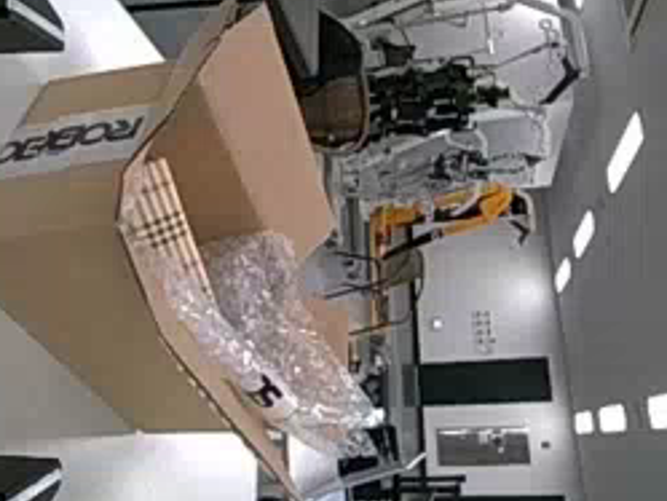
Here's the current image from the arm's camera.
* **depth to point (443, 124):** 3.3 m
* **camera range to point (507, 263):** 8.9 m
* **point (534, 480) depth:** 8.5 m
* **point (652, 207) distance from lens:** 4.9 m
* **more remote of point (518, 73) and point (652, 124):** point (518, 73)
